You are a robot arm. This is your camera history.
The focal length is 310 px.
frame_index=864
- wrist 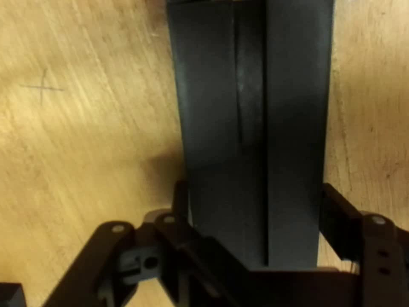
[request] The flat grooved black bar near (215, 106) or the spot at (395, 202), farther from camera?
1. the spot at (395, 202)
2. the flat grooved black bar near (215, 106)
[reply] 1
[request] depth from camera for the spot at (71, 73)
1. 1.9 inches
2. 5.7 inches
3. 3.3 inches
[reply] 2
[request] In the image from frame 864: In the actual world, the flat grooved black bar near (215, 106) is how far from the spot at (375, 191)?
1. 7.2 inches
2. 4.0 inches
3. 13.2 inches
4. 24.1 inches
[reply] 2
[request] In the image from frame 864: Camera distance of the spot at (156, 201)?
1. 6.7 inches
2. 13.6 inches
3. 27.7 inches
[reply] 1
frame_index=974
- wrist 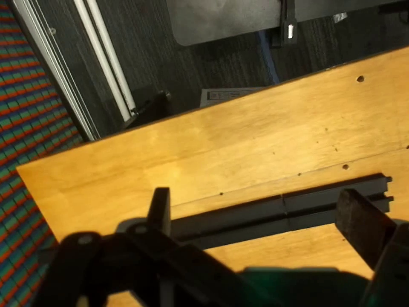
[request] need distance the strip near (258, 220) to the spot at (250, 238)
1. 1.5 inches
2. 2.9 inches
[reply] 1
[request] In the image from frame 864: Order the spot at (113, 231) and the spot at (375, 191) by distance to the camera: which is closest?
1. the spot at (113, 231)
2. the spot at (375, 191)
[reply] 1
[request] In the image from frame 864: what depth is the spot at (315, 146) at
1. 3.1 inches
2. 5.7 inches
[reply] 2
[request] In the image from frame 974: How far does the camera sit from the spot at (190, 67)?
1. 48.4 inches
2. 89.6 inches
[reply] 1
